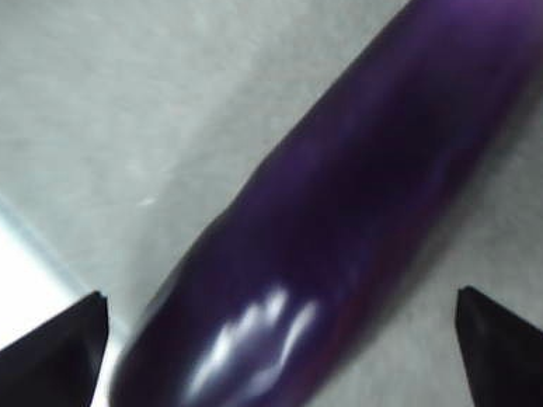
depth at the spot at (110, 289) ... 9 inches.
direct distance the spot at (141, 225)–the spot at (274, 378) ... 3 inches.
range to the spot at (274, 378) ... 6 inches.
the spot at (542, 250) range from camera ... 6 inches.
